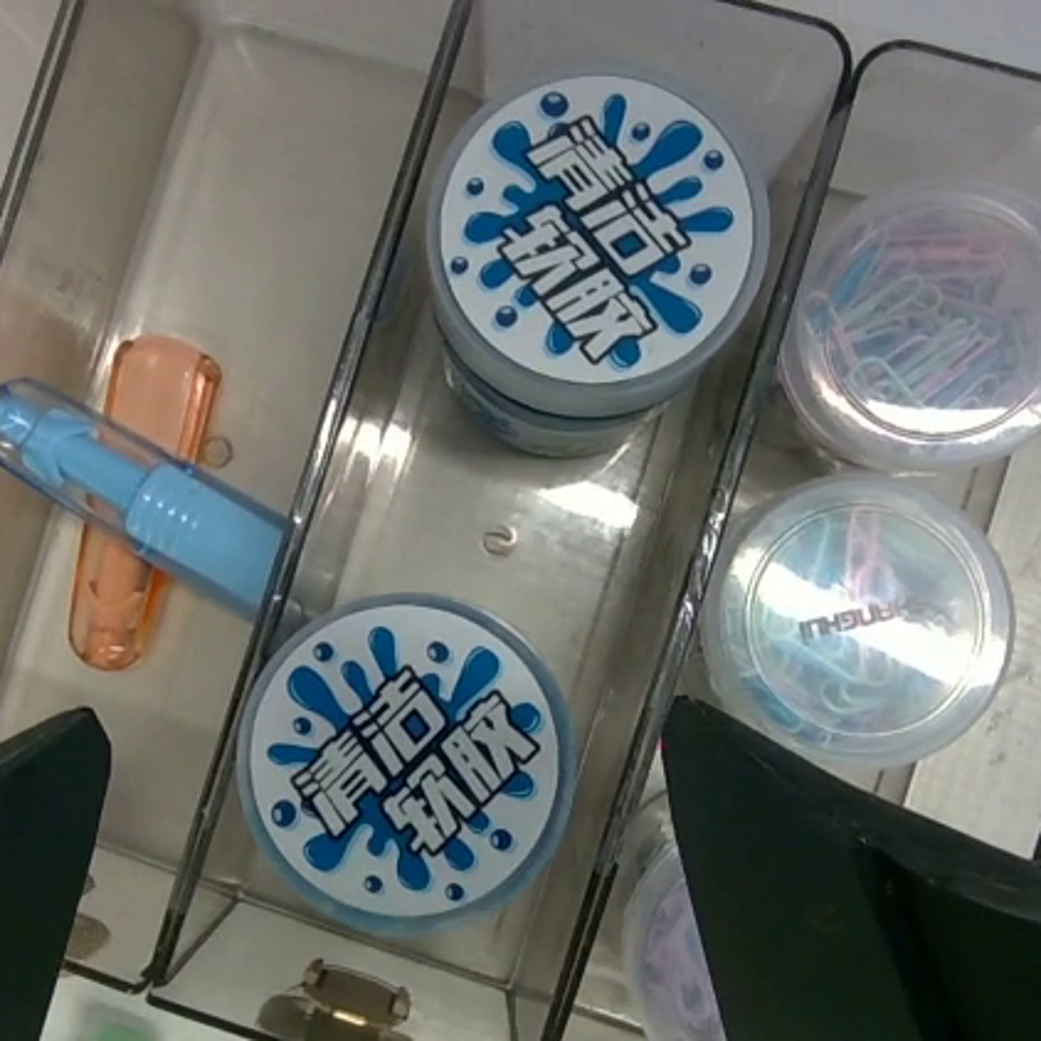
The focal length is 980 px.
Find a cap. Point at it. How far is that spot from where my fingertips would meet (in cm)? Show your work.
Where the fingertips would meet: at (382, 725), depth ≈ 14.9 cm
Cap: at (859, 615), depth ≈ 19.7 cm
Ahead = object depth − fingertip depth = 19.7 − 14.9 = 4.8 cm
Right of the fingertips ≈ 9.5 cm
Down from the fingertips ≈ -1.6 cm
Straight-line distance = √(ahead² + right² + down²) = √(4.8² + 9.5² + (-1.6)²) = 10.8 cm
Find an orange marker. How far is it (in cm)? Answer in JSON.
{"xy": [161, 381], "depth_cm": 24.3}
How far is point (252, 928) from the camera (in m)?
0.234
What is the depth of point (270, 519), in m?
0.236
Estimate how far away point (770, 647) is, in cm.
19.8
